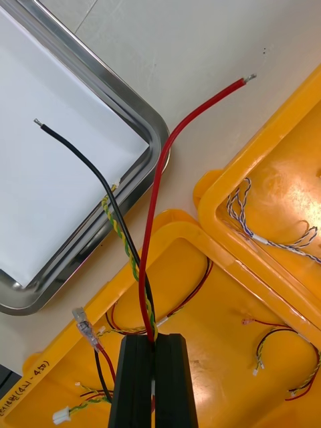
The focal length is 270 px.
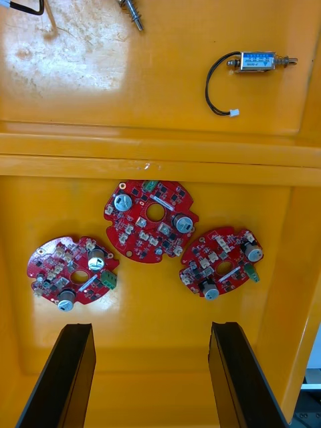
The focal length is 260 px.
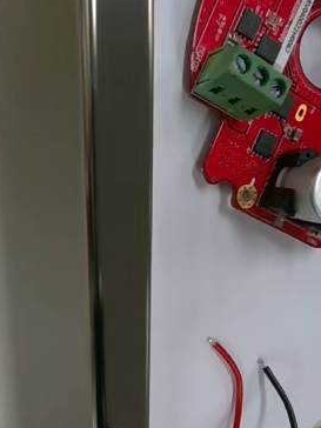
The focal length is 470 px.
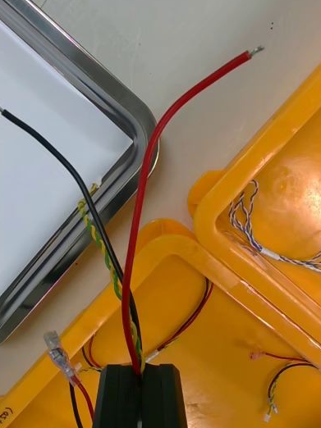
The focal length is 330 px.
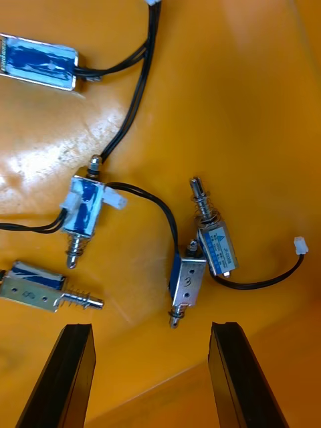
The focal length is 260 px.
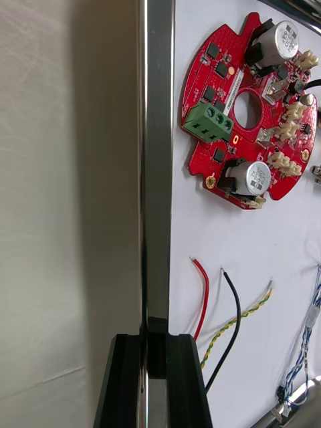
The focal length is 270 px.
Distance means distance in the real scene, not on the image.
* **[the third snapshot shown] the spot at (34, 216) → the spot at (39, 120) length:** 24 millimetres
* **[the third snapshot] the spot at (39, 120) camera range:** 114 millimetres
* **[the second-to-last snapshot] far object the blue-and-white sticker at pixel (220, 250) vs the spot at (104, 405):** the spot at (104, 405)
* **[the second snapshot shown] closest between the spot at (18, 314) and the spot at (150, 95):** the spot at (150, 95)
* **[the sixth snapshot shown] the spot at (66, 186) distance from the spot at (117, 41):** 64 millimetres
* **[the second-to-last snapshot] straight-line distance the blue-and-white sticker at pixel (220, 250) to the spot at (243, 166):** 44 millimetres
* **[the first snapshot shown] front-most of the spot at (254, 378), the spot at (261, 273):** the spot at (261, 273)
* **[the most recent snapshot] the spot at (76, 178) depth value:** 111 millimetres
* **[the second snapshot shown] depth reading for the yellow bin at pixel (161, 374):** 342 millimetres
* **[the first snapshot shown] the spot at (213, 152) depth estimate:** 268 millimetres
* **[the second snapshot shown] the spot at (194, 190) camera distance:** 267 millimetres
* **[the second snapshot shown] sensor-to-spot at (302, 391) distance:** 631 millimetres
